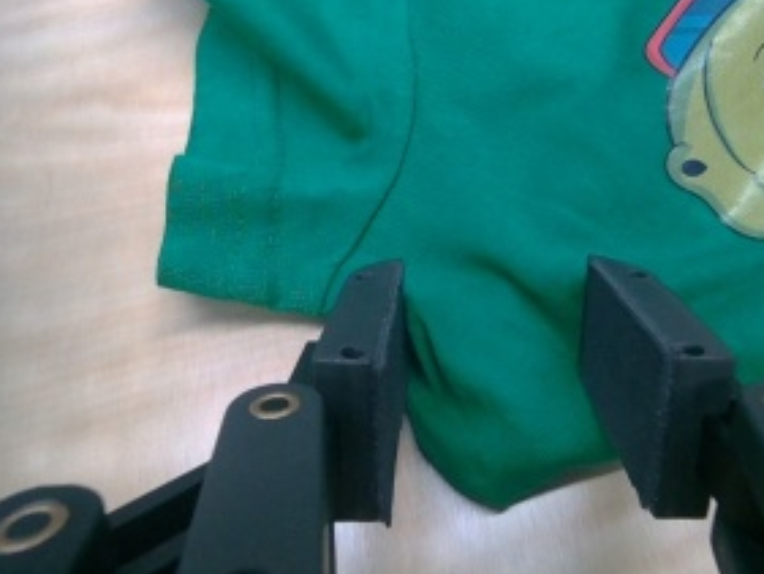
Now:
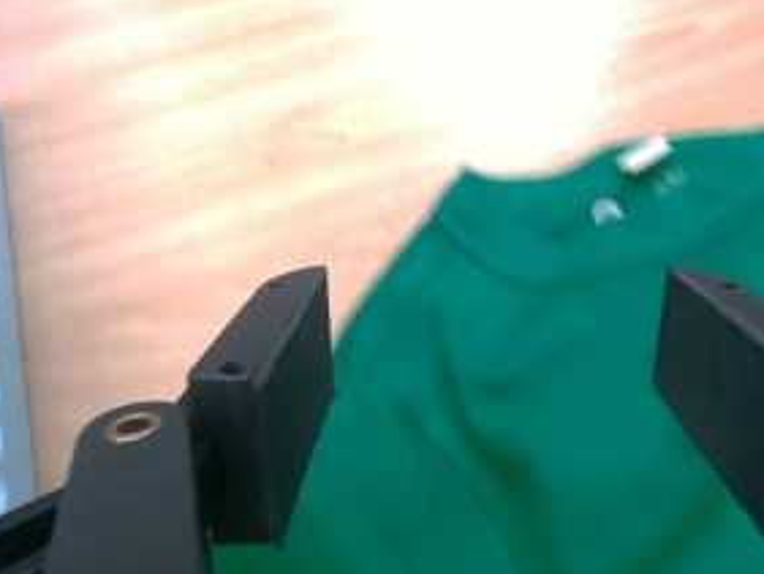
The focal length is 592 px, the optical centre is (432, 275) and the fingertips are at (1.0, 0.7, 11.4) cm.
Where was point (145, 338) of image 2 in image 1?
[104, 126]
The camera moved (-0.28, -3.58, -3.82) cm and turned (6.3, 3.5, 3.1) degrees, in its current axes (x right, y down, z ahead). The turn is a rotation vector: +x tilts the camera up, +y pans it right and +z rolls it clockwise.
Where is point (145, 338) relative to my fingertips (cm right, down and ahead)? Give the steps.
Match in image 1: (104, 126)
Lens distortion: small
With the camera's turn undone = (104, 126) rotated by (-6.3, -3.5, -3.1) degrees = (56, 209)
Parallax in y = 209 - 338 = -129 px
Pixels from centre = 209 - 275 = -66 px
Depth = (focal length × move down - pixels from centre × move ahead) / parallax = (592 × (-3.58) - (-66) × (-3.82)) / (-129) = (-2119.36 - 252.12) / (-129) = -2371.48 / (-129) = 18.4 cm
Right of the camera = (x - centre x) × depth / focal length = (145 - 432) × 18.4 / 592 = -8.9 cm
Down from the camera = (y - centre y) × depth / focal length = (338 - 275) × 18.4 / 592 = 2.0 cm
Offset = (right, down, depth) - fingertips = (-8.9, 2.0, 18.4) - (1.0, 0.7, 11.4) = (-9.9, 1.3, 7.0) cm
Between the fingers? no
